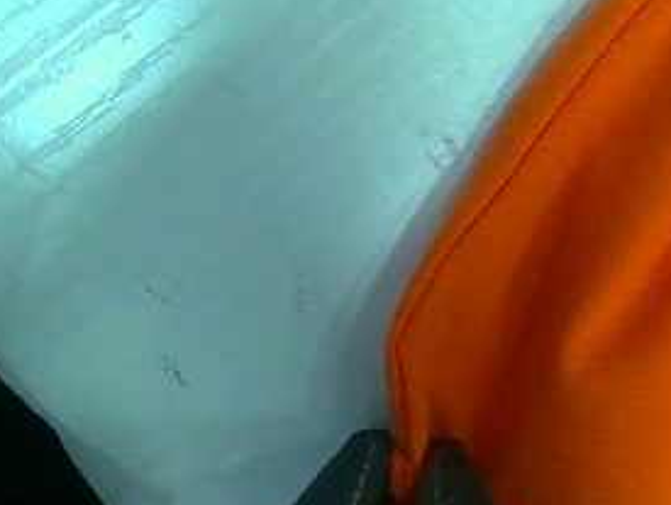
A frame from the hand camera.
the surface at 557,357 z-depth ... 136 mm
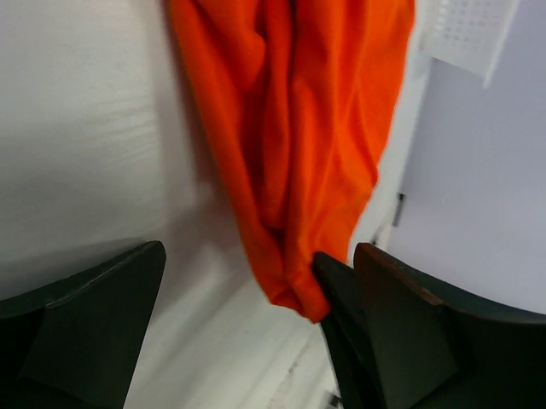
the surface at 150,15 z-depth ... 112 mm
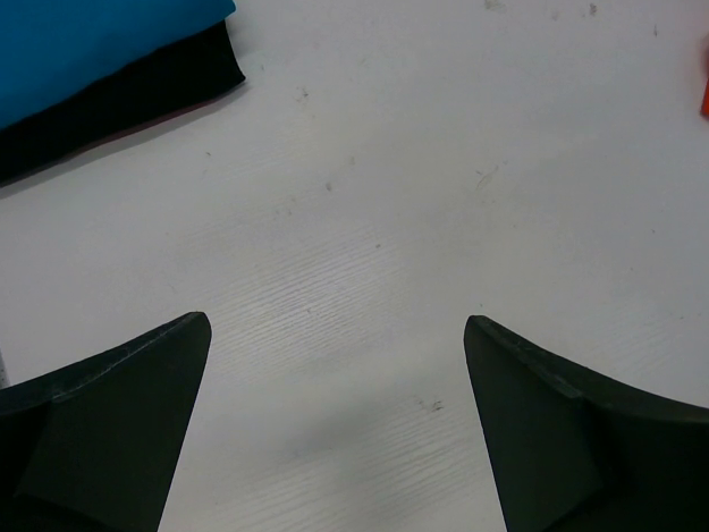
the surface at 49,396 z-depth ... 79 mm
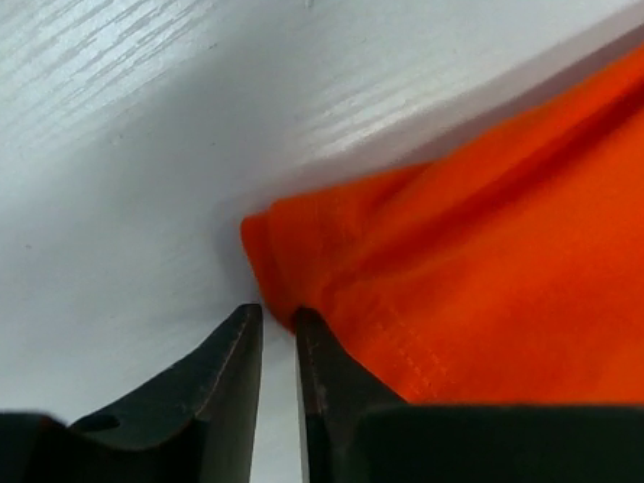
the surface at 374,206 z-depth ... 140 mm
